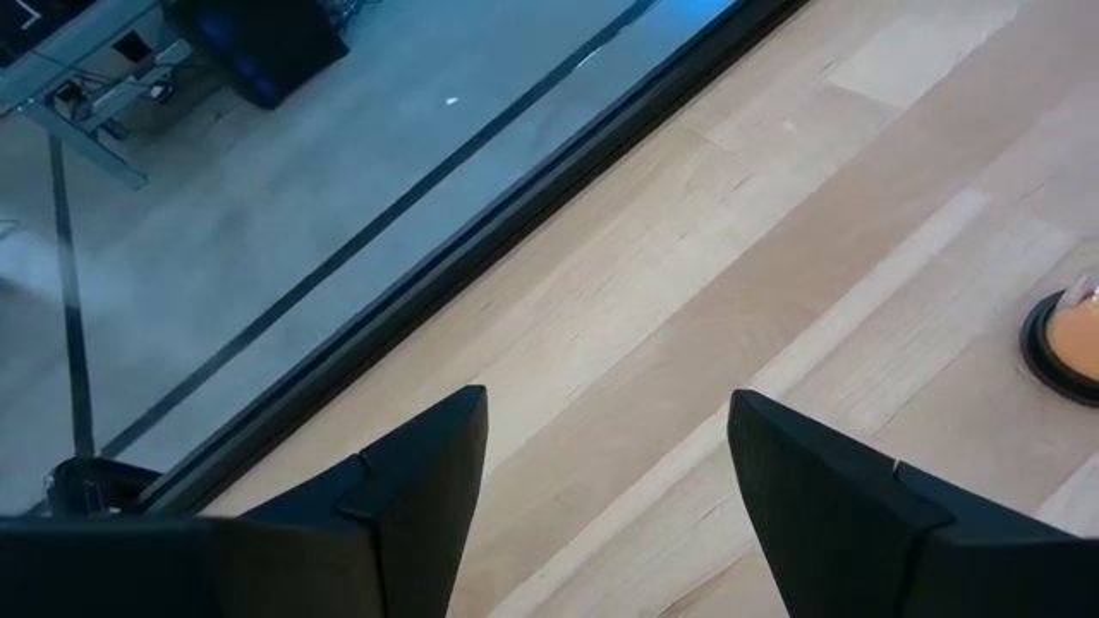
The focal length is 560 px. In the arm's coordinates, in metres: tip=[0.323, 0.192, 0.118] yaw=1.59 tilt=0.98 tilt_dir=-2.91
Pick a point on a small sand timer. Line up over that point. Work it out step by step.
Small sand timer: pixel (1062, 320)
Spot straight below the gripper: (684, 545)
Gap right in the picture ≈ 0.146 m
Gap up in the picture ≈ 0.066 m
Picture right, in the arm's axes = (cos(yaw), sin(yaw)) = (cos(1.59), sin(1.59)) = (-0.019, 1.000)
Picture up, in the arm's axes = (-sin(yaw), cos(yaw)) = (-1.000, -0.019)
Move = gap right × picture right + gap up × picture up = 0.146 × (-0.019, 1.000) + 0.066 × (-1.000, -0.019) = (-0.069, 0.145) m
Target = tip + move = (0.323, 0.192) + (-0.069, 0.145) = (0.254, 0.337) m
Length of the move = √((-0.069)² + 0.145²) = 0.161 m
Already lined up (within 0.02 m)? 0.161 ≥ 0.02, so no
